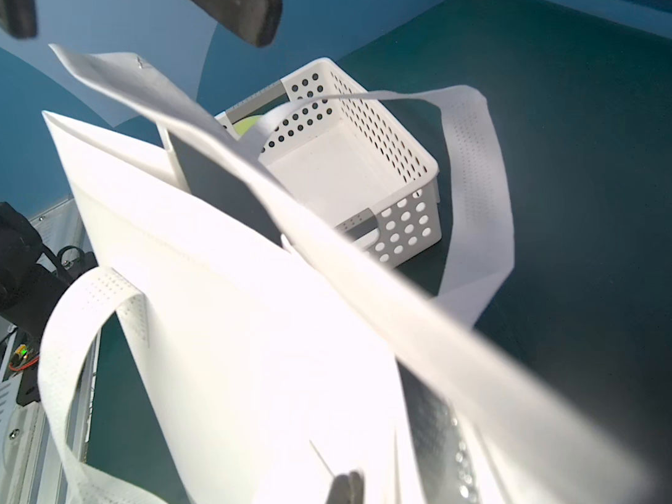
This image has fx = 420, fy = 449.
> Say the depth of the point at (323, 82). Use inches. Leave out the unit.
22.4
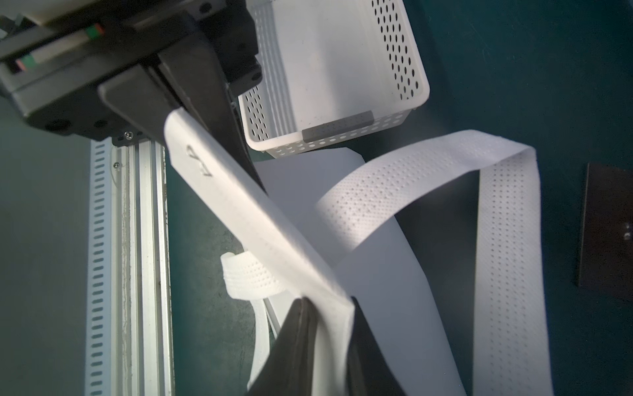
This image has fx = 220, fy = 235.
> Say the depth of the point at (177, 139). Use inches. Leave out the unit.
3.2
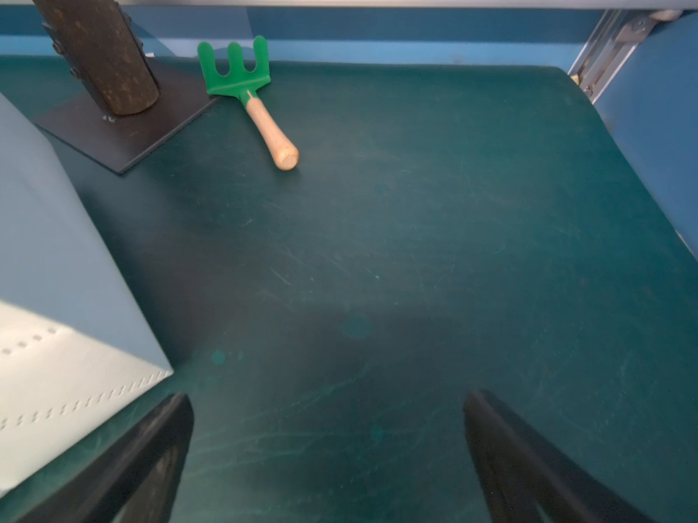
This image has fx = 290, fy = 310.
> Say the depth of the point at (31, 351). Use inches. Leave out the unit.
3.8
